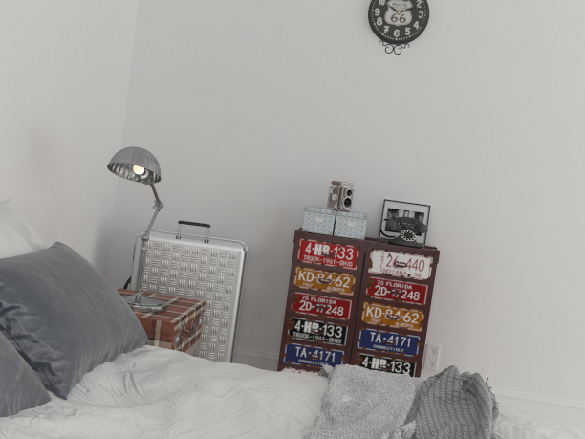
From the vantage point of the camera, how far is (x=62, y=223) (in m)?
4.04

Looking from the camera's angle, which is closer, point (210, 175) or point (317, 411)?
point (317, 411)

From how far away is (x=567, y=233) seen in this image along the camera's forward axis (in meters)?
4.59

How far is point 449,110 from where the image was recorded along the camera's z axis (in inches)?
182

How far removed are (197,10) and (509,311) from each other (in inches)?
93.9

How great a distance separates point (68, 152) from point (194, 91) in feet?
3.27

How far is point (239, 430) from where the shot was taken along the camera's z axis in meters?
2.30

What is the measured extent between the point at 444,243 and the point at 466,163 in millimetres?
451

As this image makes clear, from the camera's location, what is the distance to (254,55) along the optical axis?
471cm

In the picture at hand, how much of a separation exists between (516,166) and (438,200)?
1.48 ft

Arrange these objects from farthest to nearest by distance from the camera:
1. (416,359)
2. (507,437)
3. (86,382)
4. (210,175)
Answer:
(210,175)
(416,359)
(507,437)
(86,382)

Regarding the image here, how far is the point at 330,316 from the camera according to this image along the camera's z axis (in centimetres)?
444

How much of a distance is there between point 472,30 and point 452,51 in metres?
0.15

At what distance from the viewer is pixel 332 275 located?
4.43m

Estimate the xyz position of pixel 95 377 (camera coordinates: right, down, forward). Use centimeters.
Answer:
(-58, 47, 248)

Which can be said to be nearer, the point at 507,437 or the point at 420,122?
the point at 507,437

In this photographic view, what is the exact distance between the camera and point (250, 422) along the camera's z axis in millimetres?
2346

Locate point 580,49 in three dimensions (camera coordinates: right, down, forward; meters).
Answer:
(1.52, -0.90, 4.54)

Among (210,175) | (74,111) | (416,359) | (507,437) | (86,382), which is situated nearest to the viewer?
(86,382)

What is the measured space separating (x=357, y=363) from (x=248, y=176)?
1.20 m

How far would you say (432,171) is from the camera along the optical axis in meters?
4.64

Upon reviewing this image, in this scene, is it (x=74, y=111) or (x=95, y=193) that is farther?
(x=95, y=193)

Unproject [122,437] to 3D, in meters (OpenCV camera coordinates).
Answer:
(-0.42, 0.54, 2.09)
